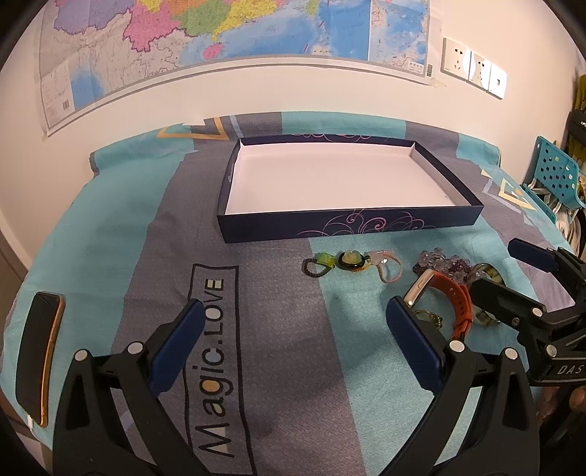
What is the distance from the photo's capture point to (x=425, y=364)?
6.4cm

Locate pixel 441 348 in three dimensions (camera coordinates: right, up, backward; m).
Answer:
(0.055, -0.042, -0.063)

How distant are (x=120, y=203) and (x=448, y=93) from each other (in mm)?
666

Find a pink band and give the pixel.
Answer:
(386, 266)

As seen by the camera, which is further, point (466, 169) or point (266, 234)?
point (466, 169)

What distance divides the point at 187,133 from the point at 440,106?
542 mm

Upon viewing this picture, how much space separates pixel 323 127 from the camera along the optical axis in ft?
1.254

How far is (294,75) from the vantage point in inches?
12.93

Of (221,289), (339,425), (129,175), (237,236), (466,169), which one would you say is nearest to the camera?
(339,425)

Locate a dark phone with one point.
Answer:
(39, 357)

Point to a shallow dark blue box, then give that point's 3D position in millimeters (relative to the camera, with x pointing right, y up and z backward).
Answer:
(352, 223), at (52, 11, -198)

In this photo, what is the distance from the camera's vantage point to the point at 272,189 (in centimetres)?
25.8

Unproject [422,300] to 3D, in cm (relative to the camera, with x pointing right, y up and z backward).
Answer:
(10.4, -5.3, -15.8)

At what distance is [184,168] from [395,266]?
1.022 ft

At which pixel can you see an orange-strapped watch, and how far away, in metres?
(445, 297), 0.157 metres

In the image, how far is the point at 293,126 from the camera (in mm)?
377

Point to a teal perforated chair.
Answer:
(553, 172)

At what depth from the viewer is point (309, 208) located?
23.4 cm

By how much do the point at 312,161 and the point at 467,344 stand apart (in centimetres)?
29.0

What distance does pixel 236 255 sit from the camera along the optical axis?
0.191 m

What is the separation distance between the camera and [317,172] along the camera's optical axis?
0.288 metres

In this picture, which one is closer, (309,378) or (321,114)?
(309,378)
